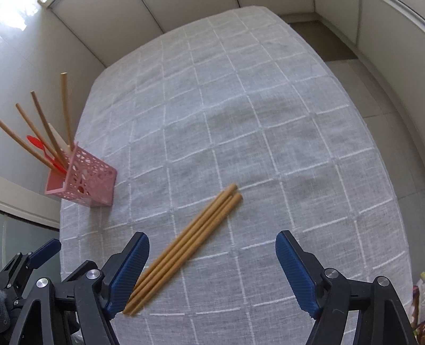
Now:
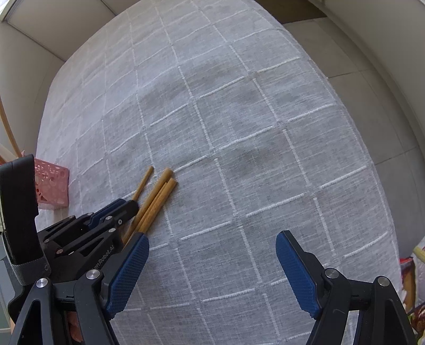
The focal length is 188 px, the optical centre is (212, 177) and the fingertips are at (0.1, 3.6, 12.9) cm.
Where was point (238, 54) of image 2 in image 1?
[300, 95]
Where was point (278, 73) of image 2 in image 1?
[332, 117]
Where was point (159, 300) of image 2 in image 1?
[207, 305]
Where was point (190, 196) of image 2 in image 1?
[255, 211]
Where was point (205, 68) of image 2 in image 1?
[272, 102]
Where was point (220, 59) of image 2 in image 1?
[286, 96]
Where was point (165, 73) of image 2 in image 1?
[235, 99]
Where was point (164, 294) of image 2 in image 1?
[215, 299]
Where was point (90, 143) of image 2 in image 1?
[147, 149]
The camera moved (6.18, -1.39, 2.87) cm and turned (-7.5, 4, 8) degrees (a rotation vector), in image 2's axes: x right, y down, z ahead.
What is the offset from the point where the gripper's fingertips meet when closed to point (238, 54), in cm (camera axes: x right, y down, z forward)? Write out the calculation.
Match in image 1: (300, 95)
Lens distortion: too large to triangulate
Depth by eye ≈ 20.7 cm
Right of the camera ≈ 3.4 cm
Down from the camera ≈ -16.0 cm
Offset = (right, down, depth) − fingertips = (3.4, -16.0, 20.7) − (0.1, 3.6, 12.9) = (3.3, -19.6, 7.8) cm
Between the fingers? no
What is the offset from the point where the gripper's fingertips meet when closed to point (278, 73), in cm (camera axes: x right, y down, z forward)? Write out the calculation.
Match in image 1: (332, 117)
Lens distortion: too large to triangulate
Depth by eye ≈ 18.5 cm
Right of the camera ≈ 7.6 cm
Down from the camera ≈ -12.0 cm
Offset = (right, down, depth) − fingertips = (7.6, -12.0, 18.5) − (0.1, 3.6, 12.9) = (7.5, -15.6, 5.6) cm
Between the fingers? no
